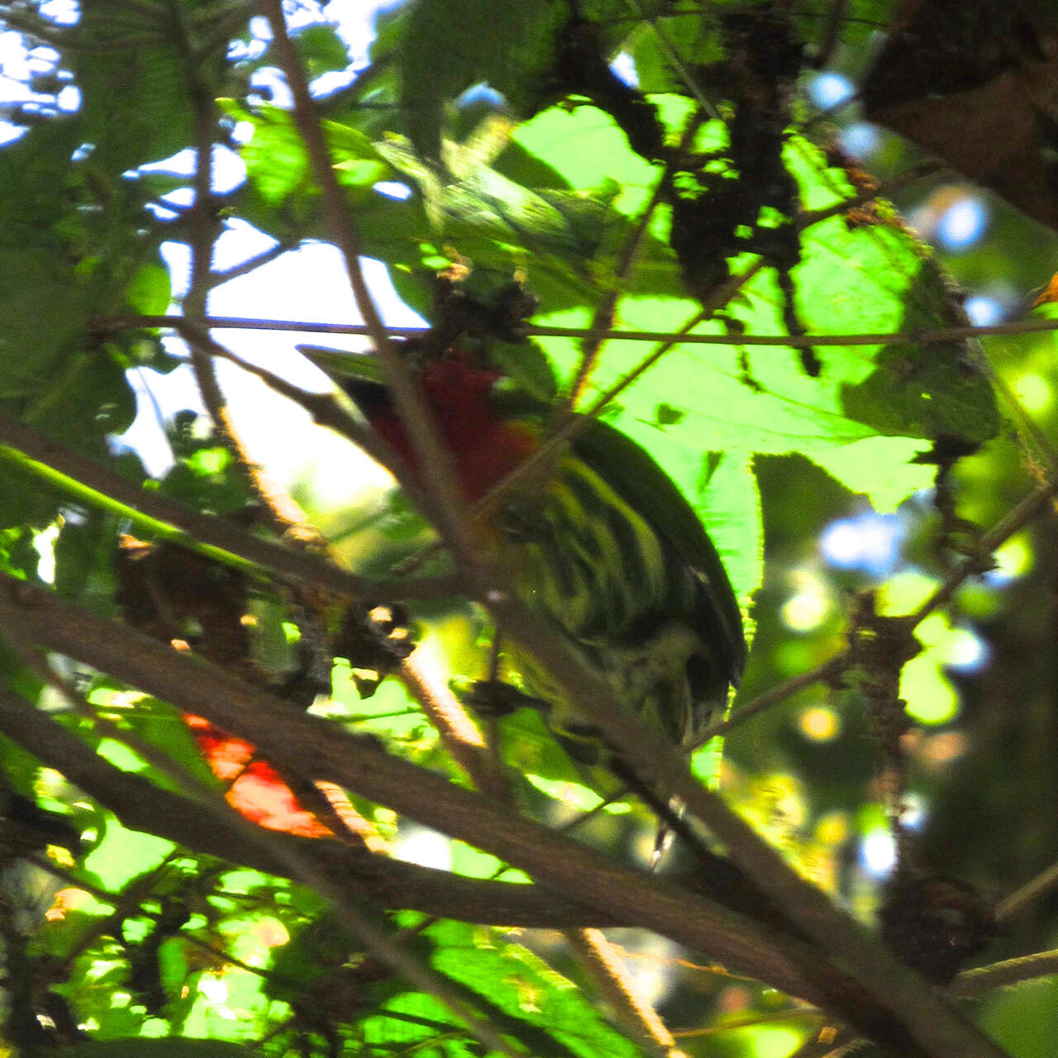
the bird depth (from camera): 0.432 m
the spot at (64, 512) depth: 0.397 m
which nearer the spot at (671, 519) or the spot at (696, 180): The spot at (696, 180)
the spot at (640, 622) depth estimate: 0.441 m
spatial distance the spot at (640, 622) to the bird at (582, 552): 0.023 m
